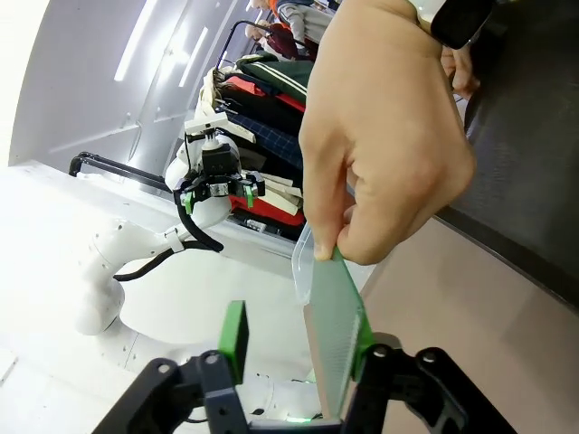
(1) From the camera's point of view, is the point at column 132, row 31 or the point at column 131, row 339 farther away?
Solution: the point at column 132, row 31
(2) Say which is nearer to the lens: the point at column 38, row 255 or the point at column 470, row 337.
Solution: the point at column 470, row 337
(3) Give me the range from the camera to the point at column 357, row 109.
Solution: 154 mm
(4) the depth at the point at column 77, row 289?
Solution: 708 mm
